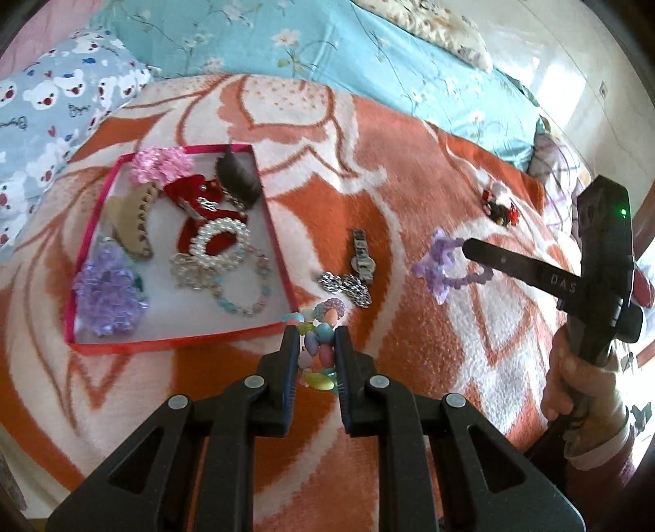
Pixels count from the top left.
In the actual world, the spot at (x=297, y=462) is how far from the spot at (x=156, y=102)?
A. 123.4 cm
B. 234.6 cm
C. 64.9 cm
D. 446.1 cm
C
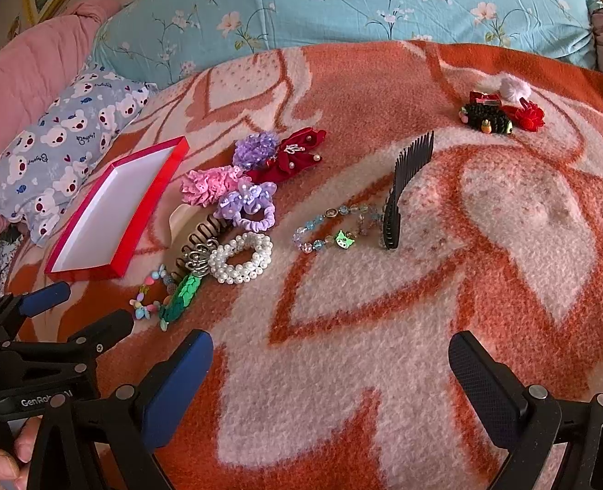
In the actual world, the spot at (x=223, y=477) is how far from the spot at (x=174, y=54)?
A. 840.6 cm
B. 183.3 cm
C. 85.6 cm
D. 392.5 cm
C
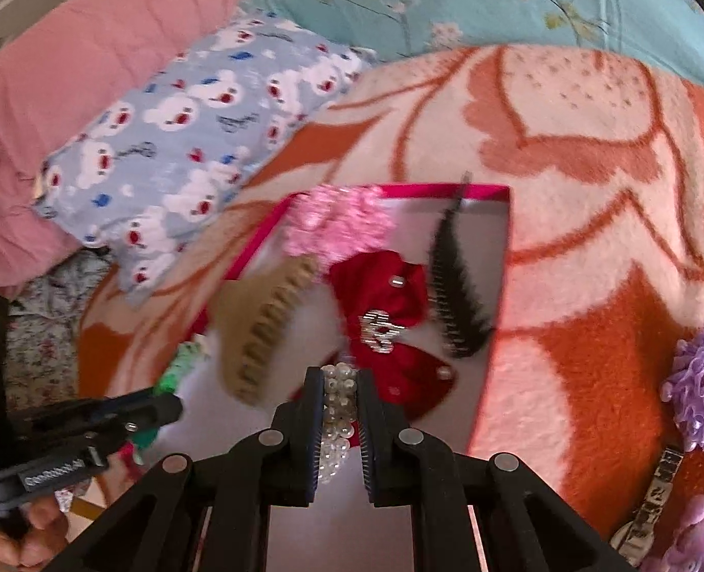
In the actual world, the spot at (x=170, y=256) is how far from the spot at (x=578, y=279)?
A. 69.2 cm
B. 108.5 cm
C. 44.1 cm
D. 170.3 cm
C
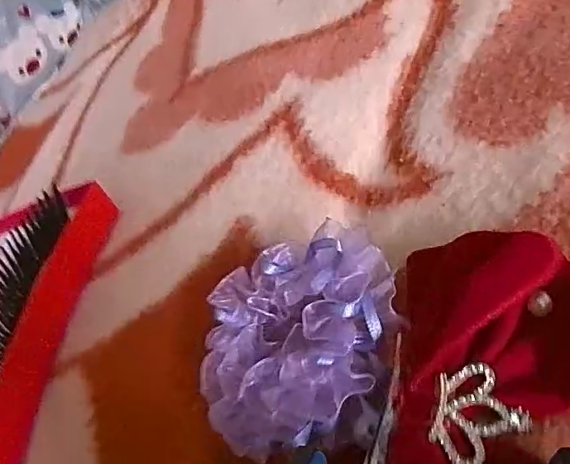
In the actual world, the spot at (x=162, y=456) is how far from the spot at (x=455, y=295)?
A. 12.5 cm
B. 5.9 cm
A
